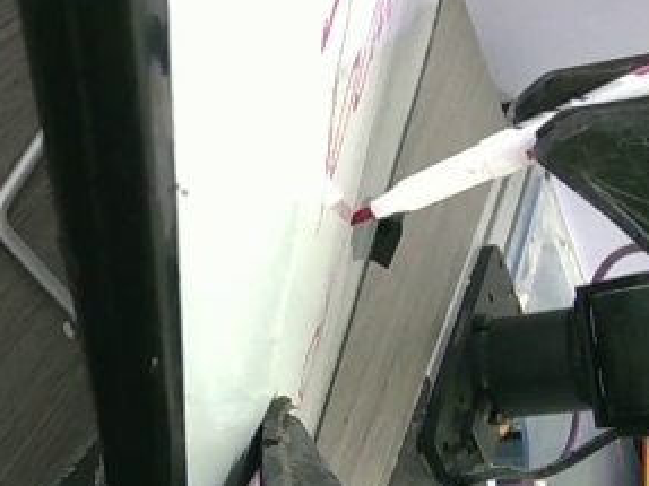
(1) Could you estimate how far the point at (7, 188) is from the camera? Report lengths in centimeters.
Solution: 25.4 centimeters
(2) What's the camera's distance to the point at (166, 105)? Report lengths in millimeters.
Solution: 56 millimeters
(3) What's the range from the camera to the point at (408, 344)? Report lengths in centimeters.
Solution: 48.7 centimeters
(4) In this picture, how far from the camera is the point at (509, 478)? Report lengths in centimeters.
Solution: 54.8 centimeters
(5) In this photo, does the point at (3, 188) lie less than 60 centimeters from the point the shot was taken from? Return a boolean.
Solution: true
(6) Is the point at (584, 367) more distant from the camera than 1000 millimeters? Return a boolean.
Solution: false
